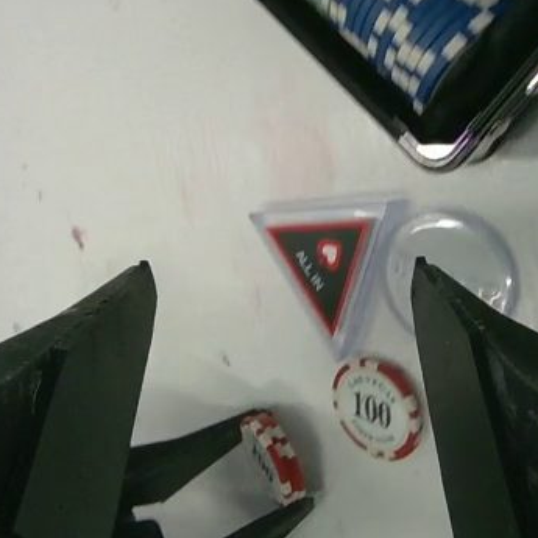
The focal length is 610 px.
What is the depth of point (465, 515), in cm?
10.0
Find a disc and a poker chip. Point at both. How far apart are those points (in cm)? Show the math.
Disc: pixel (454, 242), depth ≈ 20.8 cm
Poker chip: pixel (375, 395), depth ≈ 24.3 cm
Offset in the image plane ≈ 6.7 cm
Depth offset = 24.3 - 20.8 = 3.5 cm
Total distance = √(offset in the image plane² + depth offset²) = √(6.7² + 3.5²) = 7.6 cm
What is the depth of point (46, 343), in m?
0.093
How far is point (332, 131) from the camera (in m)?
0.237
